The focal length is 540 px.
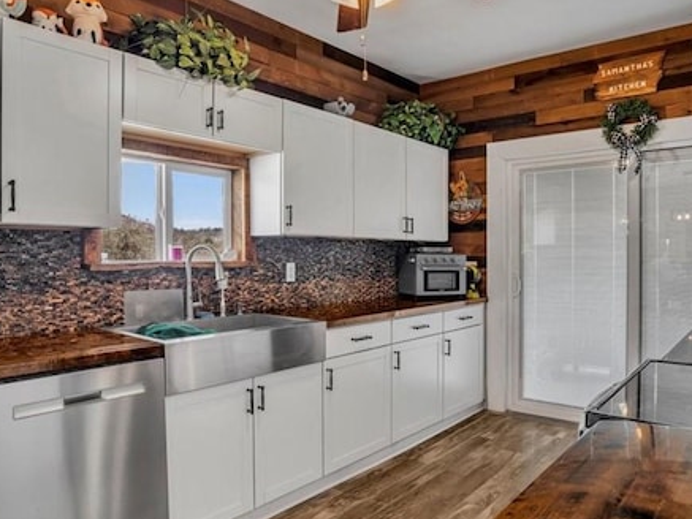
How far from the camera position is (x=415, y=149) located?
412 centimetres

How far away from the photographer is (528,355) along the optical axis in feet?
14.2

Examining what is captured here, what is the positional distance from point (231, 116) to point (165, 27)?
499mm

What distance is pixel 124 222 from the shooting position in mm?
2757

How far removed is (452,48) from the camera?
3.88m

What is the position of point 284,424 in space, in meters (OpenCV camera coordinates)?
(-0.30, 0.82, 2.69)

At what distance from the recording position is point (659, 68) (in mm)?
3537

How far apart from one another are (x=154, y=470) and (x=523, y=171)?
338cm

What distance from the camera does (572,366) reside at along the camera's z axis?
13.5 ft

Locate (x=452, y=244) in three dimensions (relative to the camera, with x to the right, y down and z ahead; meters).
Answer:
(0.90, -0.13, 4.60)

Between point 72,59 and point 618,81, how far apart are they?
132 inches

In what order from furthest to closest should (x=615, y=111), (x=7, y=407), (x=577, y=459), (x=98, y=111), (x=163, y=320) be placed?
(x=615, y=111) → (x=163, y=320) → (x=98, y=111) → (x=7, y=407) → (x=577, y=459)

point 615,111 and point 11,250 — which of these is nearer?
point 11,250

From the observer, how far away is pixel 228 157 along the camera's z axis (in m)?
3.14

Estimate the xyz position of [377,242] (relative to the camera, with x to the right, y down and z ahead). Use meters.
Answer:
(0.25, -0.13, 4.32)

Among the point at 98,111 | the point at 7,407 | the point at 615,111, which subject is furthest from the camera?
the point at 615,111

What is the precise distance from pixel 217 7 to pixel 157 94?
970mm

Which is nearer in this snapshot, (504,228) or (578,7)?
(578,7)

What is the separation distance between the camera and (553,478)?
3.50 feet

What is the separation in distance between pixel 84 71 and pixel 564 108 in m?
3.22

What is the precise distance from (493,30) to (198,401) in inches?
115

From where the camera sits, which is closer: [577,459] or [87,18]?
[577,459]

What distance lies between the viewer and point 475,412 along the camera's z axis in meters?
4.31
